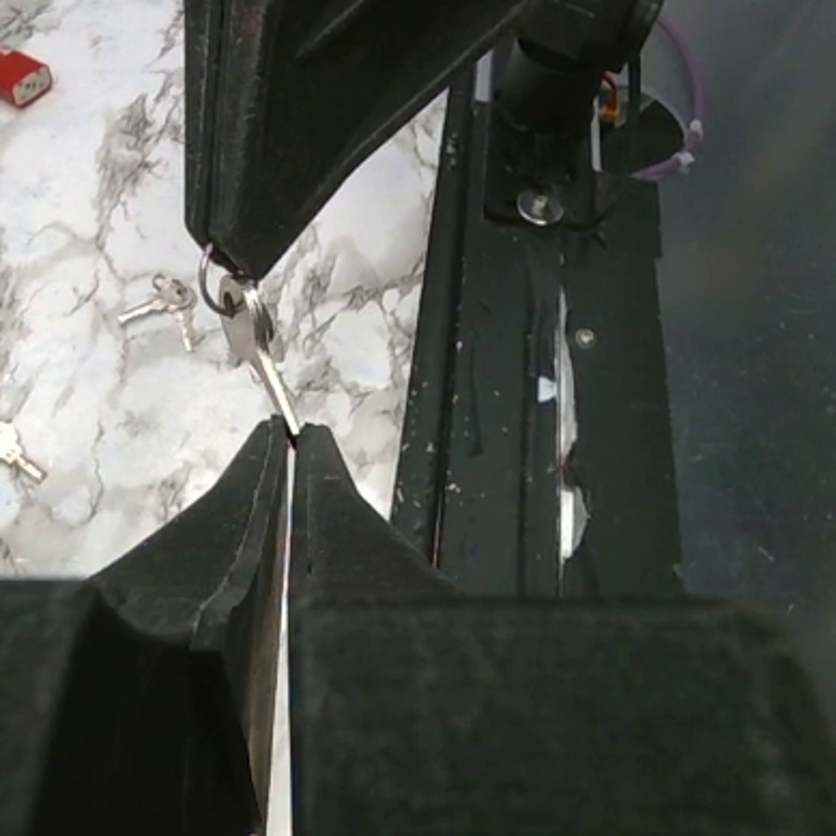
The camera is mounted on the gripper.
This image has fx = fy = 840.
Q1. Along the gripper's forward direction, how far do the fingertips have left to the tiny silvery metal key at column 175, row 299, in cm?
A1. Approx. 25.3 cm.

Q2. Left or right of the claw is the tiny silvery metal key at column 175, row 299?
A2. Left.

